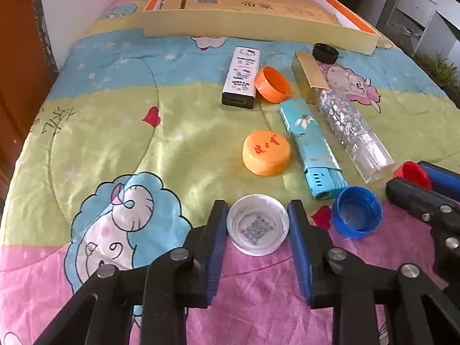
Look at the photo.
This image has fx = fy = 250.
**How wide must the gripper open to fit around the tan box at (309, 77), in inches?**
1.0in wide.

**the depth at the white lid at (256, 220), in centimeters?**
Approximately 11.4cm.

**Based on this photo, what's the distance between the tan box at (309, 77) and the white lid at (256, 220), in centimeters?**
~13.5cm

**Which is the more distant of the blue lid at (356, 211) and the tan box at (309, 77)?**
It would be the tan box.

